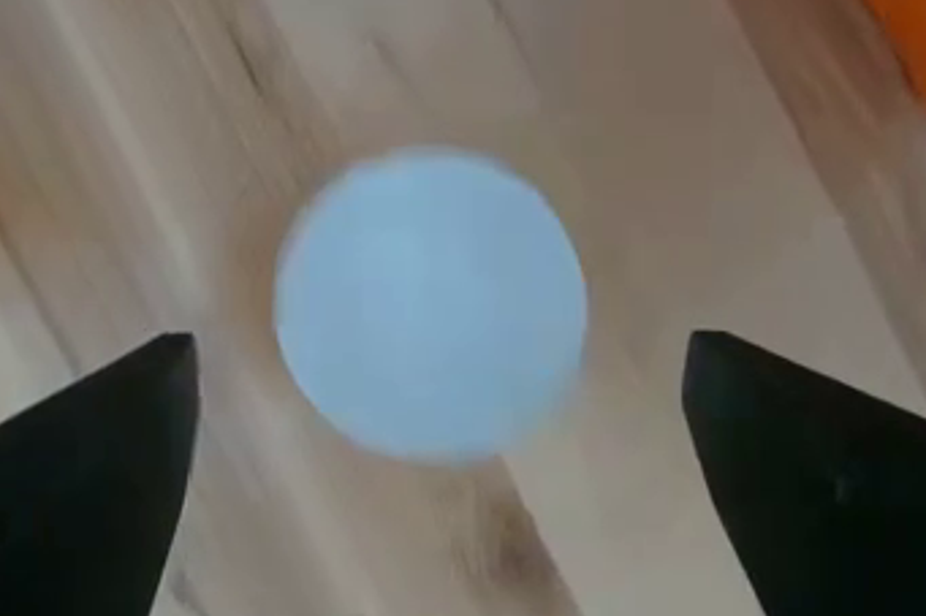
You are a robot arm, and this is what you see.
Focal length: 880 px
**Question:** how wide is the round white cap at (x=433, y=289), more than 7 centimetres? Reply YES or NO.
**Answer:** NO

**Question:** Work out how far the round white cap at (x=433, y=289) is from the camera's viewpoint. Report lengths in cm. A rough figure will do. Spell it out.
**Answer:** thirteen centimetres

